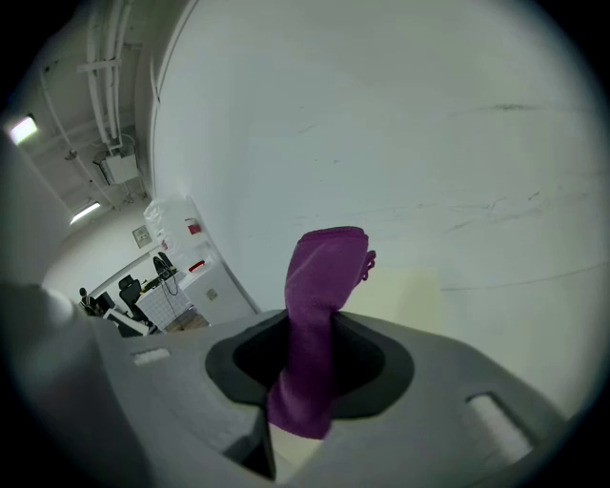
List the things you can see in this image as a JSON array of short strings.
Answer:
["purple cloth", "gripper", "white surface", "pale yellow patch", "office chair", "ceiling lights", "ceiling pipes"]
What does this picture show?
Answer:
A wide-angle wrist view shows a gripper with a purple cloth between its dark fingers, in front of a scuffed white surface, with part of a room visible at the left.
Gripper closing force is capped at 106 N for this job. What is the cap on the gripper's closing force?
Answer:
106 N
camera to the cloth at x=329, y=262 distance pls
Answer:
About 10.9cm.
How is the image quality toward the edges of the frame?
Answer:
The corners are dark and the wide-angle lens bends the view near the edges.
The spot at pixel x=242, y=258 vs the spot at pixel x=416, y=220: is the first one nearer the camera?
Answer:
No.
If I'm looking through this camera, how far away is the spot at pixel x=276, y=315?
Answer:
About 9.6cm.
